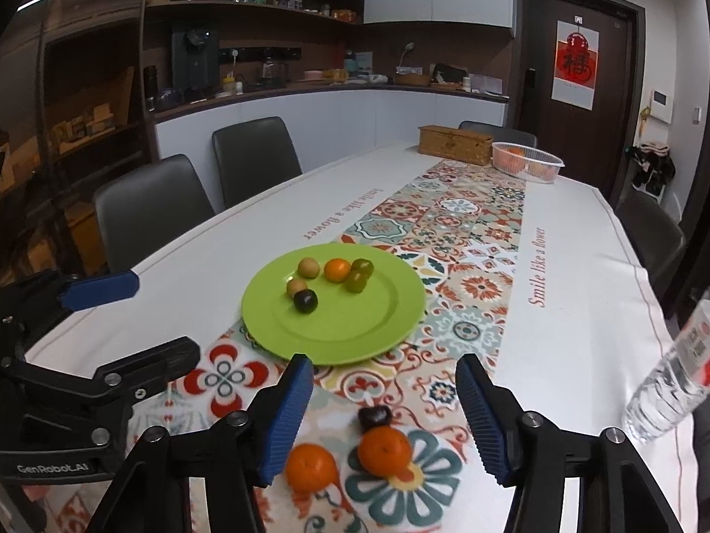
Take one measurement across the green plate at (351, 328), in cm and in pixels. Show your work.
Real size ≈ 21.4 cm
Opposite edges: (241, 304), (424, 304)
Size in pixels = 424 - 241 = 183 px
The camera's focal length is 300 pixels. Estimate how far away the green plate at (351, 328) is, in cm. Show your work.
Depth = focal length × real size / size in pixels = 300 × 21.4 / 183 = 35.1 cm
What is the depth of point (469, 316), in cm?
35.8
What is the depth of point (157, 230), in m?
0.714
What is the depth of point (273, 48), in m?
1.364
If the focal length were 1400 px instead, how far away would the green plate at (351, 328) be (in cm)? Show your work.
Depth = focal length × real size / size in pixels = 1400 × 21.4 / 183 = 163.7 cm
